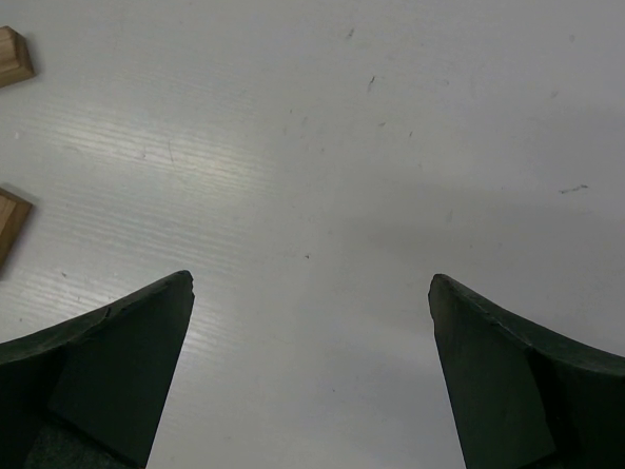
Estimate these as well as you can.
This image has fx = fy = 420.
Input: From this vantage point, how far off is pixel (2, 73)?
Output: 27.3 cm
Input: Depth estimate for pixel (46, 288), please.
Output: 28.1 cm
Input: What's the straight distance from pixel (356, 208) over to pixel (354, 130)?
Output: 5.2 cm
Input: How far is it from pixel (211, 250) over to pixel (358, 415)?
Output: 14.4 cm
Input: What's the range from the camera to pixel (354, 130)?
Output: 27.2 cm
